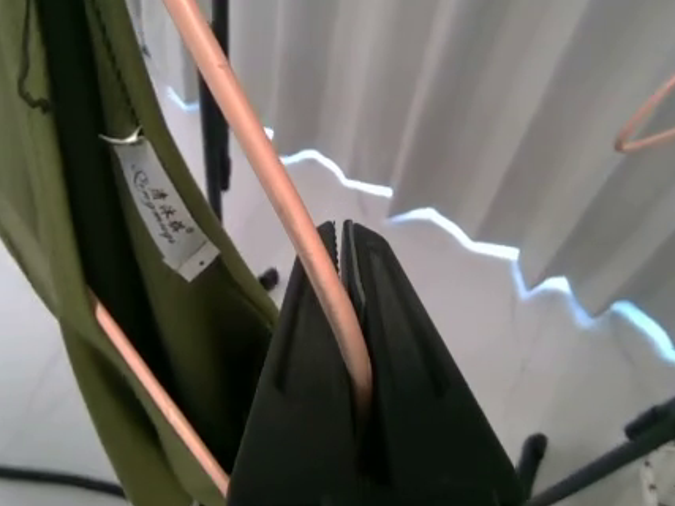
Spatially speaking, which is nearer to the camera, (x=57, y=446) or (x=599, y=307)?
(x=57, y=446)

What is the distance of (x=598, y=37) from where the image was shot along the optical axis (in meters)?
1.008

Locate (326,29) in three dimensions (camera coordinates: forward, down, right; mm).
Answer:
(1318, -576, -30)

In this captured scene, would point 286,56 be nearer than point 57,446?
No

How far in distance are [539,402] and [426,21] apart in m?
0.911

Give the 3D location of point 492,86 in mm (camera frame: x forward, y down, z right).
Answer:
(1192, -379, 349)

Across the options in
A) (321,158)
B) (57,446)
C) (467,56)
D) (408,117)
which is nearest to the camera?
(57,446)

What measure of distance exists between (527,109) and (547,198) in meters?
0.238

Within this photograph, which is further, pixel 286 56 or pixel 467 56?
pixel 286 56

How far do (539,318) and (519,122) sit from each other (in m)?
0.509

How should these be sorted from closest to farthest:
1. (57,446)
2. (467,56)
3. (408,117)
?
(57,446), (467,56), (408,117)

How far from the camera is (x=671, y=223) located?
1.140 metres

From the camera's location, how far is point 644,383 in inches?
50.79

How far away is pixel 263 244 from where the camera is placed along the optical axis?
1.396 meters

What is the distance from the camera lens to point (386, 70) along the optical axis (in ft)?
4.289

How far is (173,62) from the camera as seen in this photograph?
5.364ft

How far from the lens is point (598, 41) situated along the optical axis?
101.2cm

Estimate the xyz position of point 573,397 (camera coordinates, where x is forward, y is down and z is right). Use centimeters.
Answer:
(123.7, 33.8, 54.7)

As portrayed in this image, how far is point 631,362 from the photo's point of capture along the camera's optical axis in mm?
1321

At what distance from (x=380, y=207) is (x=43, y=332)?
3.144ft

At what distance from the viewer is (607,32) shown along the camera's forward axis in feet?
3.264

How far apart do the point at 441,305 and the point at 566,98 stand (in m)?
0.562

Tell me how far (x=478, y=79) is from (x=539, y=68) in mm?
138
